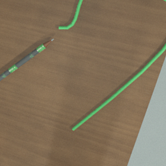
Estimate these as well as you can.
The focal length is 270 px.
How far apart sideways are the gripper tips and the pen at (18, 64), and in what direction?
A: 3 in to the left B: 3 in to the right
A
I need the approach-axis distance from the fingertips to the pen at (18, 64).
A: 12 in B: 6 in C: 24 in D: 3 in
A
